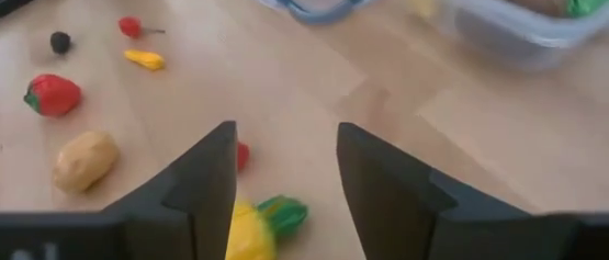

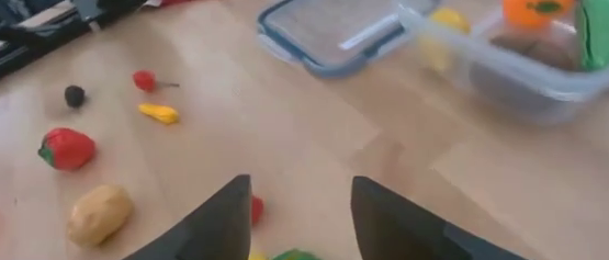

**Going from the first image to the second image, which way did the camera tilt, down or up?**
up

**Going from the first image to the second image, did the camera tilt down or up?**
up

